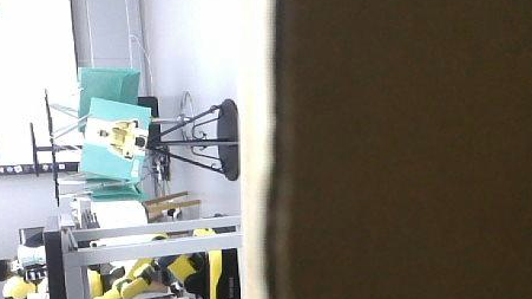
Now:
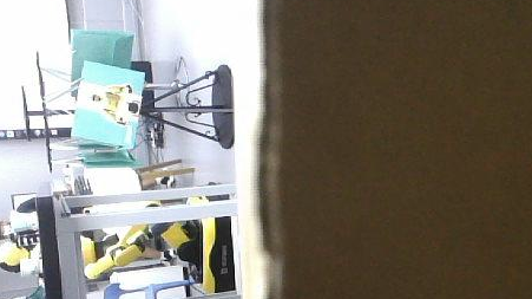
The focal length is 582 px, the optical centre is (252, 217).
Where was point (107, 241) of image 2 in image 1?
[114, 274]
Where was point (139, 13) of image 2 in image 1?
[146, 50]
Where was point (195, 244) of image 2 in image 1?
[201, 275]
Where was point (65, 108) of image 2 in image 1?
[73, 143]
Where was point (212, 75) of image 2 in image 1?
[217, 109]
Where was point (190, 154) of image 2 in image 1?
[196, 186]
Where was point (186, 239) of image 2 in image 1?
[193, 271]
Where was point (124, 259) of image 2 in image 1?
[131, 292]
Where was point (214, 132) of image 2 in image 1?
[219, 165]
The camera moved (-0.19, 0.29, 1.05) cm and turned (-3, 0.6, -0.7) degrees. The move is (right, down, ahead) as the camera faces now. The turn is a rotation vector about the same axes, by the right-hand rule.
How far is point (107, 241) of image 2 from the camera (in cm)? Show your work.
In image 1: (114, 274)
Lens distortion: small
Without the rotation = (114, 274) rotated by (3, -0.6, 0.7) degrees = (108, 242)
Disparity in x = 108 - 107 = 1 px, too small to triangulate
Depth by eye ≈ 318.7 cm
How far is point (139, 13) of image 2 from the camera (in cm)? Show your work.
In image 1: (146, 50)
Lens distortion: small
Without the rotation = (146, 50) rotated by (3, -0.6, 0.7) degrees = (140, 15)
Disparity in y = 15 - 13 = 2 px, too small to triangulate
Depth by eye ≈ 510.6 cm
